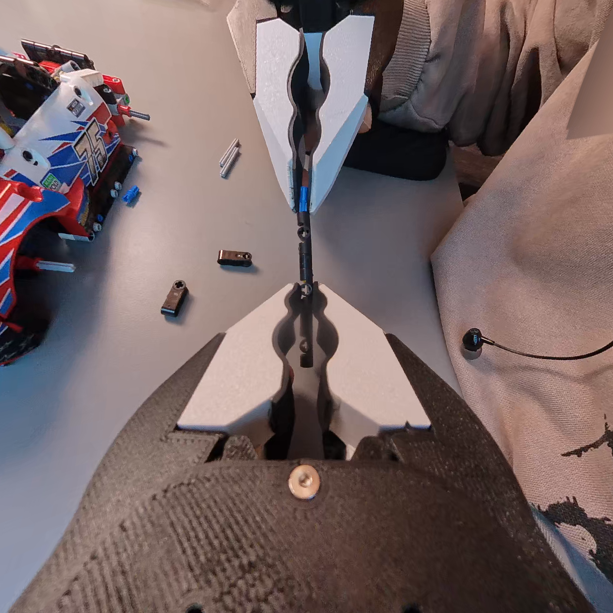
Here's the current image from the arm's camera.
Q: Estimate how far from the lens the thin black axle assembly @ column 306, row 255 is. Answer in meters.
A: The depth is 0.143 m.
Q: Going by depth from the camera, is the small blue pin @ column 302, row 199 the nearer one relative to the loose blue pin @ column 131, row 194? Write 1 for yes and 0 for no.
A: 1
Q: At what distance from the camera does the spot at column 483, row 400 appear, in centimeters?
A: The camera is 16.6 cm from the spot at column 483, row 400.
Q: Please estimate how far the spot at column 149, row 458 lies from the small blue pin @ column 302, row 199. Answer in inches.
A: Straight line: 5.2 in.
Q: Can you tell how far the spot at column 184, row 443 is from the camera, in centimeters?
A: It's roughly 6.0 cm from the lens.
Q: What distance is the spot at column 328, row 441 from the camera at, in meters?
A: 0.145 m or so.
